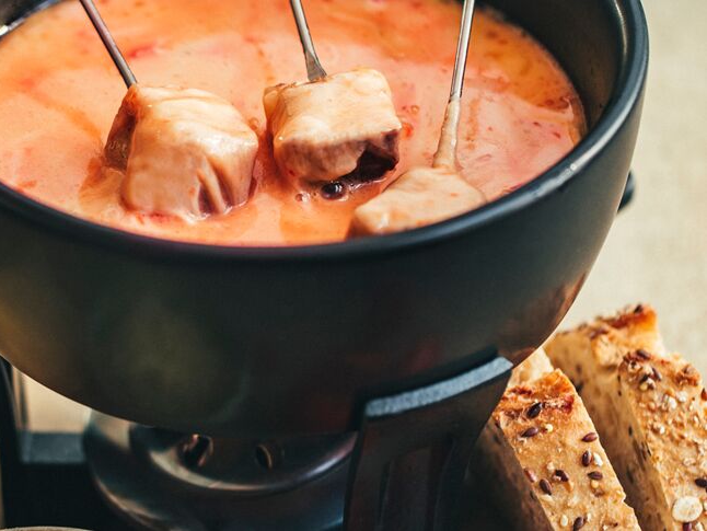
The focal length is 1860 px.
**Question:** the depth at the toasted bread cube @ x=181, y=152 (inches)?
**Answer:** 16.6 in.

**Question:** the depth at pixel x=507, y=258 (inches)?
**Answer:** 15.5 in.

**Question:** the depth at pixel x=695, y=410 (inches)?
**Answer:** 20.2 in.

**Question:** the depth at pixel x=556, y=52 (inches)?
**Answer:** 18.6 in.

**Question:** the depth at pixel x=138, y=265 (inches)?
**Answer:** 15.1 in.

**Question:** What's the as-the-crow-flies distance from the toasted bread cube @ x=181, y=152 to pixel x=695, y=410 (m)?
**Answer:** 0.182 m.

